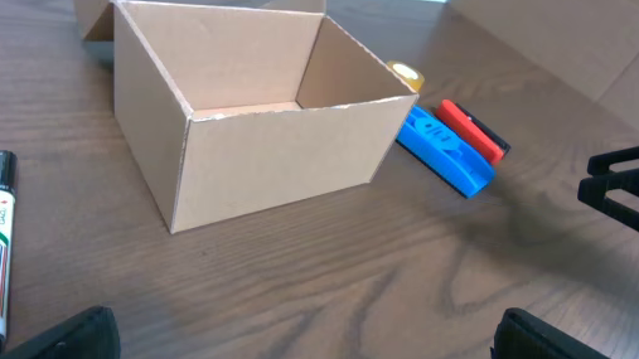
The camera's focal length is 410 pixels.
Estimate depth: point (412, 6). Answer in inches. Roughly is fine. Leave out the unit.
35

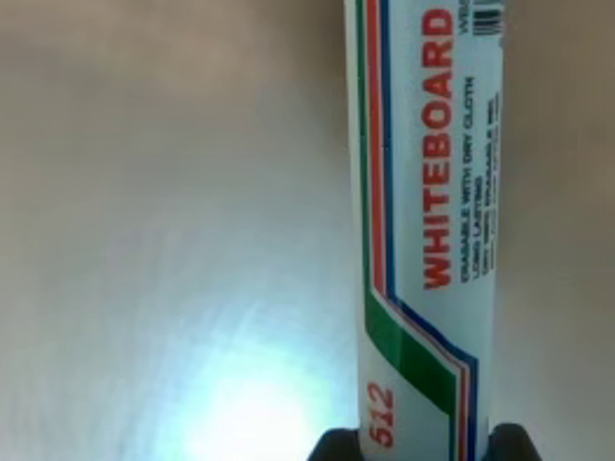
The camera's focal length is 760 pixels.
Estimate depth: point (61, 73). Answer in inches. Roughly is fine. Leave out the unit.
9

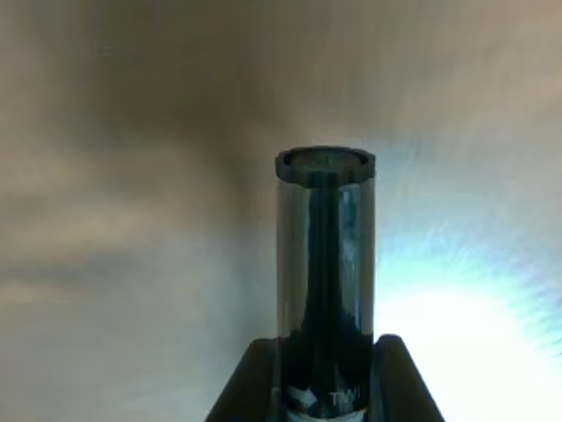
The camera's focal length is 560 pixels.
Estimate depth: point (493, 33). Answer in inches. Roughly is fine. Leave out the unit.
6

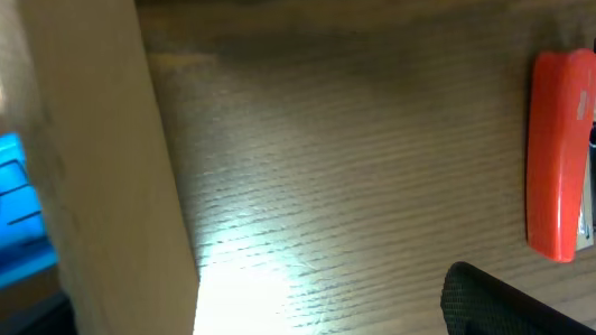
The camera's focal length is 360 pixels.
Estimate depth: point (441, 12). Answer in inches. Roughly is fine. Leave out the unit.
7

